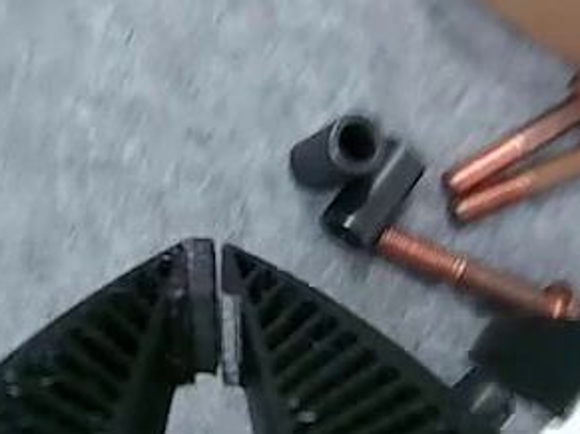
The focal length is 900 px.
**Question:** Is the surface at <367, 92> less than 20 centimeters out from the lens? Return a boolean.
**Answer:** false

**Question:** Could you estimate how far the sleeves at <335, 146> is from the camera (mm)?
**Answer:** That's 245 millimeters.

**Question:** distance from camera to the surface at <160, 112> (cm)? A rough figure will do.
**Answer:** About 26 centimeters.

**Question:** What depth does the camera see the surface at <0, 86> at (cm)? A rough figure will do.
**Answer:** It's roughly 24 centimeters from the lens.

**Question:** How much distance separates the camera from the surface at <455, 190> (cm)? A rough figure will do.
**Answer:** Depth: 28 centimeters.

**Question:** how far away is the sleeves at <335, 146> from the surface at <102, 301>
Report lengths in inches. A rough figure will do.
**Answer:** Around 5 inches.

